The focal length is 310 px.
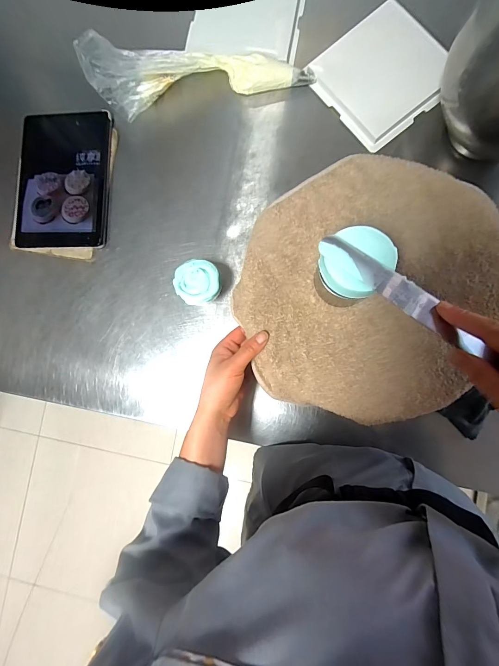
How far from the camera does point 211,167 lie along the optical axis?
0.516 metres

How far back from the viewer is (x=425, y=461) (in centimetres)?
63.1

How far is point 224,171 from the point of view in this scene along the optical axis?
511mm

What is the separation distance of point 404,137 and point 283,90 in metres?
0.243

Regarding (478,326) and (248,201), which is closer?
(478,326)

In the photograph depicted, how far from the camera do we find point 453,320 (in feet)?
0.809

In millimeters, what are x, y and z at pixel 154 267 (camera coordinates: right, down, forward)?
(-157, -109, 509)

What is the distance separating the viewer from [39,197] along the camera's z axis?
0.519 metres

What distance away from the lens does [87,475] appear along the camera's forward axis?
134.2 cm

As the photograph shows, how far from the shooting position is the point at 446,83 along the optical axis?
1.316ft

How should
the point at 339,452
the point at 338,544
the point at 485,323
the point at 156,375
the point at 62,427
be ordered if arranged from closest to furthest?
the point at 338,544, the point at 485,323, the point at 339,452, the point at 156,375, the point at 62,427

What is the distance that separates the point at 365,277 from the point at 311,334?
0.343 feet

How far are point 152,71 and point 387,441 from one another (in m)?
0.821

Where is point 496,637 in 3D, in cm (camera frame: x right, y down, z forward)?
(11.8, 14.6, 14.7)

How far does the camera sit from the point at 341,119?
49.1cm

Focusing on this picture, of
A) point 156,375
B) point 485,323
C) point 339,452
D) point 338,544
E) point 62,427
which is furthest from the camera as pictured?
point 62,427

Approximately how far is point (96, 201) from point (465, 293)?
554mm

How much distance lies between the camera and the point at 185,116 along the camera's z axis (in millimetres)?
539

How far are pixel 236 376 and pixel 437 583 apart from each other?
0.230 m

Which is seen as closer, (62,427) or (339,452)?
(339,452)

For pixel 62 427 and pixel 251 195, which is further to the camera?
pixel 62 427

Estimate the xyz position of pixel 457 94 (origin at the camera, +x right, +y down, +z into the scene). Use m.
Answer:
(0.264, -0.303, 0.391)

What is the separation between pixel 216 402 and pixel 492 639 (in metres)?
0.257
